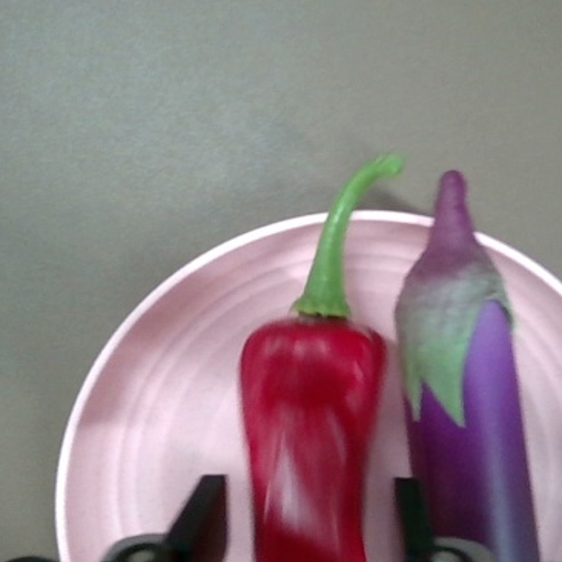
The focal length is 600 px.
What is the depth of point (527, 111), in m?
0.215
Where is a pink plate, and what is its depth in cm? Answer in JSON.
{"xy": [154, 424], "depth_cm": 20.4}
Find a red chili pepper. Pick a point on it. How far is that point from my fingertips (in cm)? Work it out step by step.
Where the fingertips would meet: at (308, 532), depth ~ 16.4 cm
Red chili pepper: at (312, 370), depth ~ 16.2 cm
Forward = object depth - fingertip depth = 16.2 - 16.4 = -0.2 cm
Right of the fingertips ~ 0.1 cm
Down from the fingertips ~ -4.5 cm
Total distance = sqrt(forward**2 + right**2 + down**2) = sqrt((-0.2)**2 + 0.1**2 + (-4.5)**2) = 4.5 cm
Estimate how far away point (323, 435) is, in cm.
15.9
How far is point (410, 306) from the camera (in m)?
0.178
